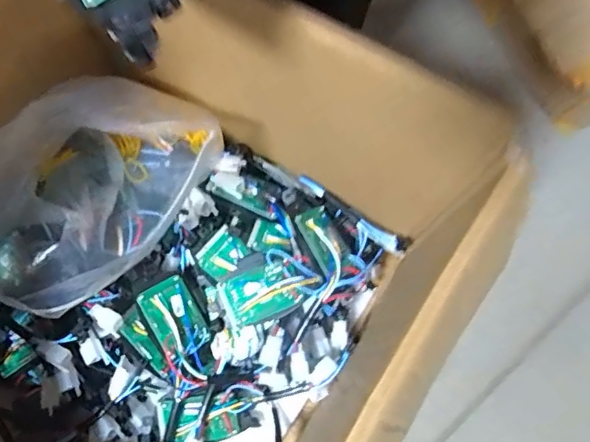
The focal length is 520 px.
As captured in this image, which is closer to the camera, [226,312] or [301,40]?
[301,40]

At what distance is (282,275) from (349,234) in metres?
0.10

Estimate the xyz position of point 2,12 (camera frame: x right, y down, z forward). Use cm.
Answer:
(-23.8, -17.0, 42.0)

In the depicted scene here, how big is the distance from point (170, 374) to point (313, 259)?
0.19 m

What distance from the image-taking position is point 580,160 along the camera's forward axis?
2.795 feet

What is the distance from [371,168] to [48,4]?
31.5 centimetres

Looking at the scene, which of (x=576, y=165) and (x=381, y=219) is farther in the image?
(x=576, y=165)

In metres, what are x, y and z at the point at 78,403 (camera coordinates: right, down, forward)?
(-0.225, 0.189, 0.537)

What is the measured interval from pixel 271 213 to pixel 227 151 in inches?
3.25

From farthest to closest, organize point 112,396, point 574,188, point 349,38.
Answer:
point 574,188, point 112,396, point 349,38

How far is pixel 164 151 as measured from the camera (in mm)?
553

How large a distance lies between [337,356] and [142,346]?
0.20 metres

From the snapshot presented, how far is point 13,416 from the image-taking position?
0.58 m

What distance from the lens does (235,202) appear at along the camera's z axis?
0.55 meters

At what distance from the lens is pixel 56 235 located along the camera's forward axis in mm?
513

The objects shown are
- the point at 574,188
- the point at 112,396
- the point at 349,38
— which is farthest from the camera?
the point at 574,188

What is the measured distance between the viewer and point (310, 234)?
0.53 meters

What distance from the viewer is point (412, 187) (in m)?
0.47

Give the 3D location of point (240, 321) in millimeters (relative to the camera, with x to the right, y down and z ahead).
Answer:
(-56, 104, 538)

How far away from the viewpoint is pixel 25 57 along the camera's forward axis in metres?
0.46

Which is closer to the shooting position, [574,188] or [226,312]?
[226,312]

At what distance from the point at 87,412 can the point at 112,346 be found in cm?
7.1

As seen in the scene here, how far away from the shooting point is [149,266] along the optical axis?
0.55 metres
